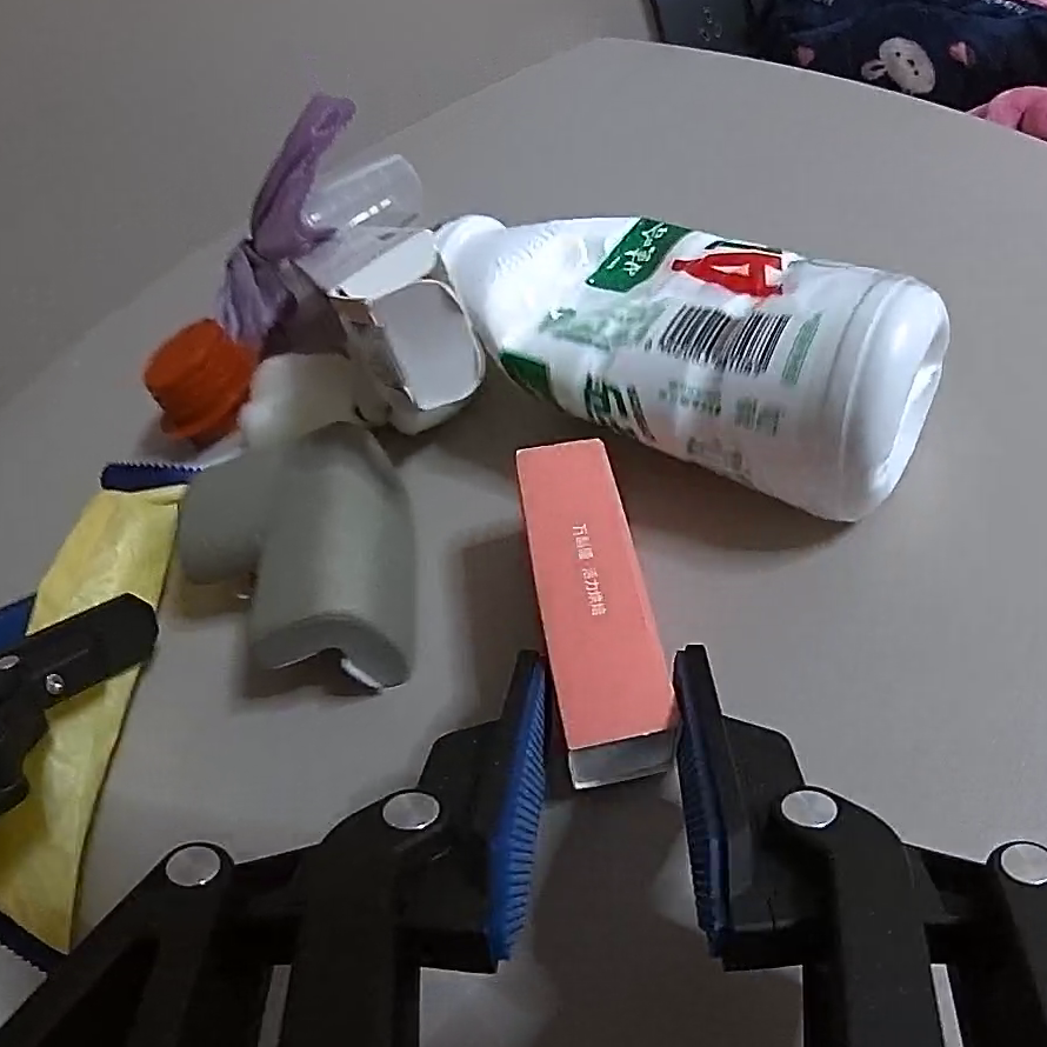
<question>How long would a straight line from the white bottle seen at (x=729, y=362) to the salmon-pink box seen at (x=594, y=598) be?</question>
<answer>5.2 centimeters.</answer>
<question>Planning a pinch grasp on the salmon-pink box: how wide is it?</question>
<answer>1.9 centimeters.</answer>
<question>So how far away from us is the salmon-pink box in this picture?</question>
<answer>12.3 centimeters.</answer>
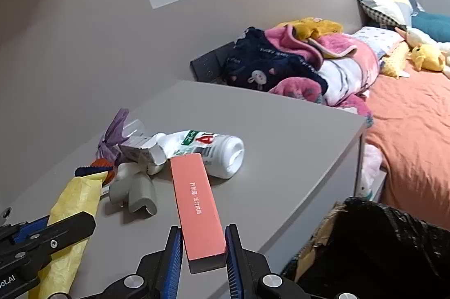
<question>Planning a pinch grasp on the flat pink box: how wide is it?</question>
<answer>1.9 centimeters.</answer>
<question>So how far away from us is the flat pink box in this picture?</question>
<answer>12.4 centimeters.</answer>
